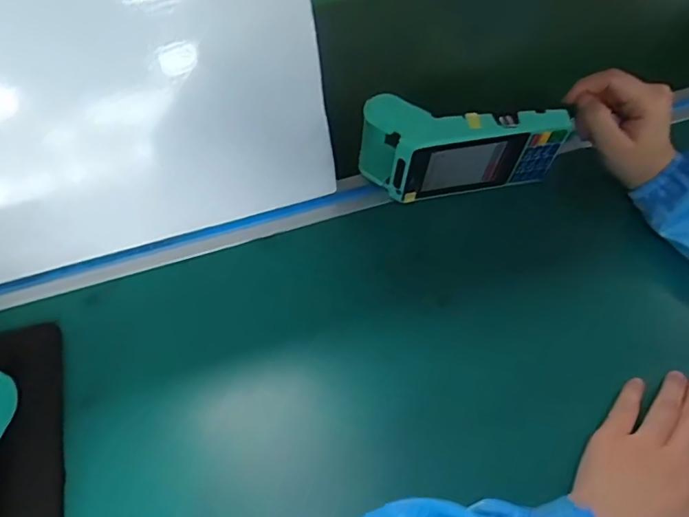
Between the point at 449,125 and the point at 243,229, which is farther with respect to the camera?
the point at 243,229

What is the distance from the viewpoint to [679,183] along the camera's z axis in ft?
1.335

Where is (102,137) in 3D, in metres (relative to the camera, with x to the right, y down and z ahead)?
(-0.200, -0.100, 0.433)

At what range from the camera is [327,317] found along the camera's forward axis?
0.446 metres

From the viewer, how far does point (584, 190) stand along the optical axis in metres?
0.460

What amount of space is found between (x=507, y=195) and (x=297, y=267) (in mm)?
200

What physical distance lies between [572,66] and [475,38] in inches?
7.90

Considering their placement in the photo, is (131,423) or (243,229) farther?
(243,229)

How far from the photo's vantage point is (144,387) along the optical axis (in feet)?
1.290

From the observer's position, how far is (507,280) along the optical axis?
0.457m

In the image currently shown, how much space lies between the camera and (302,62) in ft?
1.331

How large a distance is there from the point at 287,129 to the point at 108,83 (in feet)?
0.475

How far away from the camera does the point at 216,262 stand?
44.1 cm

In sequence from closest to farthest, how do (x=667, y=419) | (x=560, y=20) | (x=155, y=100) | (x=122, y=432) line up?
(x=667, y=419)
(x=122, y=432)
(x=155, y=100)
(x=560, y=20)

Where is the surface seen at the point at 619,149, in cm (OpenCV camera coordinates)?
(21.7, -8.6, 41.3)

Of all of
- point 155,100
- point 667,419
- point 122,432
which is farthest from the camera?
point 155,100

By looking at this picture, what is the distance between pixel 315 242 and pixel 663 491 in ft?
0.989

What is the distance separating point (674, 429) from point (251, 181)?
0.370 metres

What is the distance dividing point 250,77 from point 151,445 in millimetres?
291

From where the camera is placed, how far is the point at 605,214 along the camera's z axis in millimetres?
449

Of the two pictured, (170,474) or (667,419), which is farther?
(170,474)

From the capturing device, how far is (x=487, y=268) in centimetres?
46.1

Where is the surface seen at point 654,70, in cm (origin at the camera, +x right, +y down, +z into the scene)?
(54.2, -32.8, 91.5)
